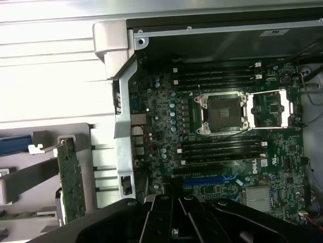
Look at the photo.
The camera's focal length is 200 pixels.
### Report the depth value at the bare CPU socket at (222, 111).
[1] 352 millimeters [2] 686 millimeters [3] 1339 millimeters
[1] 352 millimeters

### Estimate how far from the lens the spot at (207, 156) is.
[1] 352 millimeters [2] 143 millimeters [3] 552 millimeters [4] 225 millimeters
[1] 352 millimeters

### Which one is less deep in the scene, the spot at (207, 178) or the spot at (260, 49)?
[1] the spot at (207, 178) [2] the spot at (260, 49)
[2] the spot at (260, 49)

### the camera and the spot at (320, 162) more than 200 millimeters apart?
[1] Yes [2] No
[1] Yes

